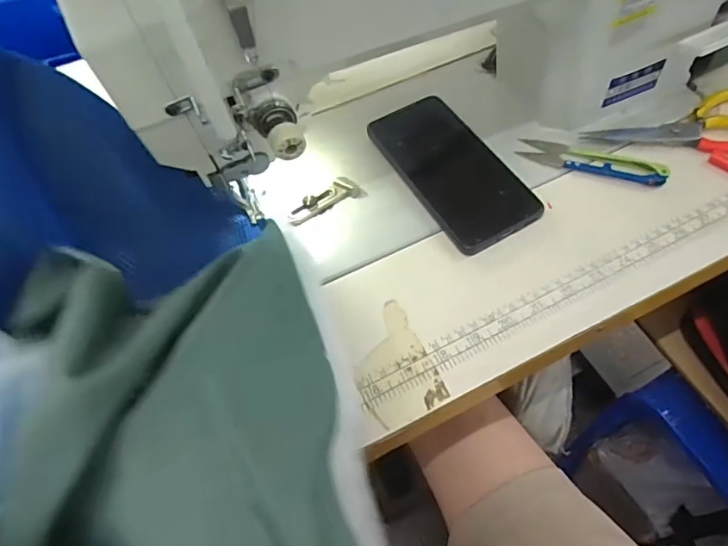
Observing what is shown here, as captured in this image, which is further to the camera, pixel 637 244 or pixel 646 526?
pixel 646 526

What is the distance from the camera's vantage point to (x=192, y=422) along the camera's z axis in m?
0.223

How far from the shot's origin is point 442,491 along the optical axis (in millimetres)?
481

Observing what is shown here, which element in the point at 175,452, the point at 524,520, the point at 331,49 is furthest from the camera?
the point at 524,520

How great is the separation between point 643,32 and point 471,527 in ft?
1.431

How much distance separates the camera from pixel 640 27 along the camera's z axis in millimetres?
353

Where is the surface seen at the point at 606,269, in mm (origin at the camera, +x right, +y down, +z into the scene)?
(175, -3, 349)

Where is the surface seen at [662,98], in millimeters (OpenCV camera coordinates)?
(262, -153, 415)

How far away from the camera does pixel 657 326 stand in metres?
0.540

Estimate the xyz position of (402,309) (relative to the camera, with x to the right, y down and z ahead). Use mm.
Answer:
(28, 26, 356)

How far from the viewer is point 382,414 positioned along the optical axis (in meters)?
0.319

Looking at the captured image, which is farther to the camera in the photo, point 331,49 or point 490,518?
point 490,518

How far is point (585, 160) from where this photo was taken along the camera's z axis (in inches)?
15.60

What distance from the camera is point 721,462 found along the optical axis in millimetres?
514

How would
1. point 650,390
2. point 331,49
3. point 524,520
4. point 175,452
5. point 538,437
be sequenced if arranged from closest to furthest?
1. point 175,452
2. point 331,49
3. point 524,520
4. point 538,437
5. point 650,390

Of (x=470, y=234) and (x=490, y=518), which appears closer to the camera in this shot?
(x=470, y=234)

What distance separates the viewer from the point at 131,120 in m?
0.273

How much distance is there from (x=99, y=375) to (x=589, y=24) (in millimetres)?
372

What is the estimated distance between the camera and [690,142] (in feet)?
1.265

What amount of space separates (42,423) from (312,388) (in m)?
0.111

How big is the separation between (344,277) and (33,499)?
0.769ft

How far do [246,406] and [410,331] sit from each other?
14.5cm

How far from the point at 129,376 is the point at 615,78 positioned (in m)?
0.403
